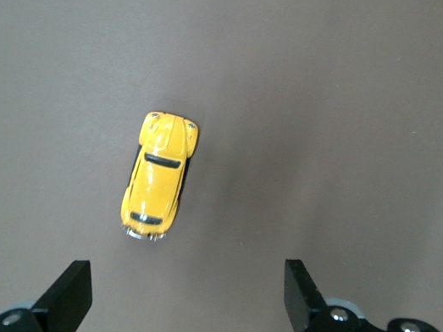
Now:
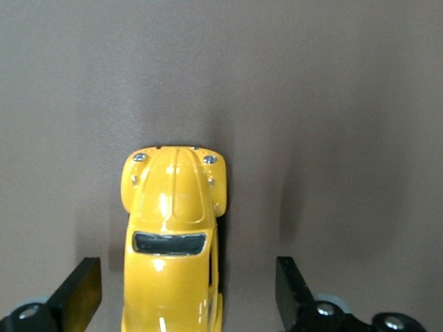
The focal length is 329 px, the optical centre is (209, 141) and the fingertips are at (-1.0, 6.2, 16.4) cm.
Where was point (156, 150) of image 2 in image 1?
[163, 114]
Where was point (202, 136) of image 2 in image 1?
[188, 113]
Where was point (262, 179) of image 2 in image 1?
[214, 144]
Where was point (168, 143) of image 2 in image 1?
[168, 112]
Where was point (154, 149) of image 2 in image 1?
[162, 113]
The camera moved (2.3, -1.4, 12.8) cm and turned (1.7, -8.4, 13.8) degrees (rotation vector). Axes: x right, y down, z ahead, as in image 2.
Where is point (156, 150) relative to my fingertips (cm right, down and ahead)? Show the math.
Same point in image 1: (163, 114)
Lens distortion: small
Without the rotation = (163, 114) rotated by (-1.7, 8.4, -13.8) degrees = (207, 130)
Parallax in x = 207 - 156 = 51 px
Pixels from centre = 207 - 209 = -2 px
Depth = (focal length × move right - pixels from centre × move ahead) / parallax = (329 × 2.3 - (-2) × 12.8) / 51 = (756.7 - (-25.6)) / 51 = 782.3 / 51 = 15.3 cm
Right of the camera = (x - centre x) × depth / focal length = (156 - 209) × 15.3 / 329 = -2.5 cm
Down from the camera = (y - centre y) × depth / focal length = (150 - 141) × 15.3 / 329 = 0.4 cm
From the fingertips = (right, down, depth) - fingertips = (-2.5, 0.4, 15.3) - (-1.0, 6.2, 16.4) = (-1.5, -5.8, -1.1) cm
Between the fingers? no
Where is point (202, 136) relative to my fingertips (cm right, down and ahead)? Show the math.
Same point in image 1: (188, 113)
Lens distortion: small
Without the rotation = (188, 113) rotated by (-1.7, 8.4, -13.8) degrees = (231, 123)
Parallax in x = 231 - 202 = 29 px
Pixels from centre = 231 - 209 = 22 px
Depth = (focal length × move right - pixels from centre × move ahead) / parallax = (329 × 2.3 - 22 × 12.8) / 29 = (756.7 - 281.6) / 29 = 475.1 / 29 = 16.4 cm
Right of the camera = (x - centre x) × depth / focal length = (202 - 209) × 16.4 / 329 = -0.3 cm
Down from the camera = (y - centre y) × depth / focal length = (136 - 141) × 16.4 / 329 = -0.2 cm
From the fingertips = (right, down, depth) - fingertips = (-0.3, -0.2, 16.4) - (-1.0, 6.2, 16.4) = (0.7, -6.4, 0.0) cm
Between the fingers? no
